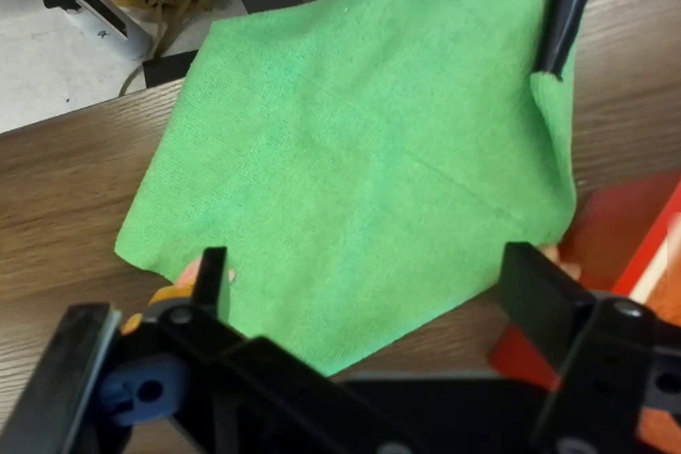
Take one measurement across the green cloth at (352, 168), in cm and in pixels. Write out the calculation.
Actual span ≈ 23.9 cm
Edges: (148, 168), (571, 168)
Span in pixels = 571 − 148 = 423 px
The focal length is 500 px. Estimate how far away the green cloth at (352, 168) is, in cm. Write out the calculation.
Depth = focal length × actual span / span in pixels = 500 × 23.9 / 423 = 28.3 cm
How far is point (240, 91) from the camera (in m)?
0.302
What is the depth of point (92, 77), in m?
1.073
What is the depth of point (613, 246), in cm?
22.0
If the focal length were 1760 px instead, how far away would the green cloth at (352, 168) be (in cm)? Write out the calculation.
Depth = focal length × actual span / span in pixels = 1760 × 23.9 / 423 = 99.4 cm
